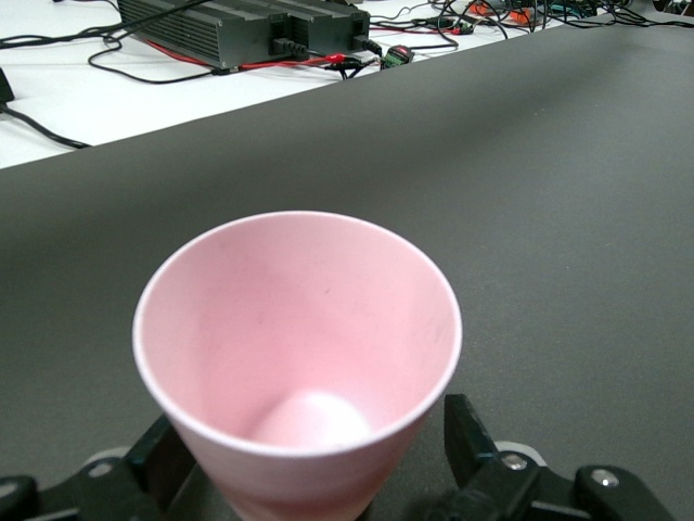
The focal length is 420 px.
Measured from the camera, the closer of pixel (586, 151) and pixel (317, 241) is pixel (317, 241).
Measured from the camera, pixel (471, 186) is 324 millimeters away.
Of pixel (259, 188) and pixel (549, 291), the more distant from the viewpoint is pixel (259, 188).
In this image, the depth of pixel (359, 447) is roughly 76 millimeters.
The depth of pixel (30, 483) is 99 millimeters.
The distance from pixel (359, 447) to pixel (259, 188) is 251 millimeters.
